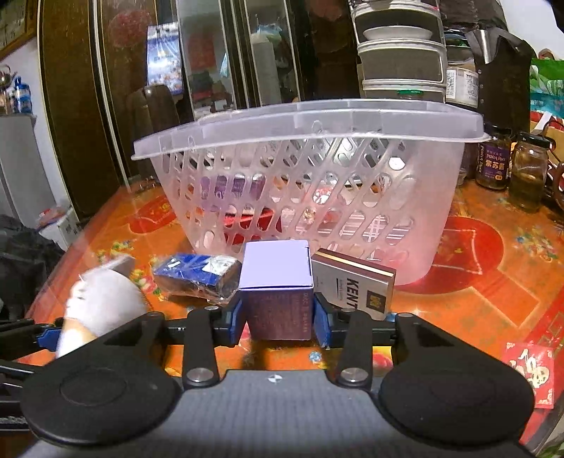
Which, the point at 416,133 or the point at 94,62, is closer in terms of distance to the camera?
the point at 416,133

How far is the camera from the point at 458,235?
0.23 metres

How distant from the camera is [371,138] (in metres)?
0.12

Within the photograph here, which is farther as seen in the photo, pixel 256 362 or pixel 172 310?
pixel 172 310

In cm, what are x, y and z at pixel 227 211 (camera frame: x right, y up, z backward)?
(-4.1, 1.9, -20.8)

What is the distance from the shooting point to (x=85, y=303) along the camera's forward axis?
4.68 inches

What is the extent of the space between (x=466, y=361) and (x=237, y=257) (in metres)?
0.21

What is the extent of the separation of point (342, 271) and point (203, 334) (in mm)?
104

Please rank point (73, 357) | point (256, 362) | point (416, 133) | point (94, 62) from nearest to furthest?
point (73, 357) < point (416, 133) < point (256, 362) < point (94, 62)

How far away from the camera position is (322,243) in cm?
19.2

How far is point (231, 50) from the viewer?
0.96m

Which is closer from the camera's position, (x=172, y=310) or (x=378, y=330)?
(x=378, y=330)

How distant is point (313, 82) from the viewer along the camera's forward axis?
1.14 m

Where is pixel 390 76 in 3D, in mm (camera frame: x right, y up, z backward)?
(257, 368, -485)

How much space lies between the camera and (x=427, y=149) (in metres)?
0.12

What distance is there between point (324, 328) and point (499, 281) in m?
0.18

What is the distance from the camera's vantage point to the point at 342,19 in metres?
1.01

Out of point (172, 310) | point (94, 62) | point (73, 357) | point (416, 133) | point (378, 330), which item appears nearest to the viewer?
point (73, 357)

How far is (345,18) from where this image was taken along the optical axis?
1012mm

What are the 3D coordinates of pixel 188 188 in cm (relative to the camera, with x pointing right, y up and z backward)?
(-7.6, 3.9, -20.8)

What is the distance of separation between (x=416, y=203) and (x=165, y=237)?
296 millimetres

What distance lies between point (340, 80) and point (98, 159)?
4.098ft

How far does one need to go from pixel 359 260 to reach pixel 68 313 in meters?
0.19
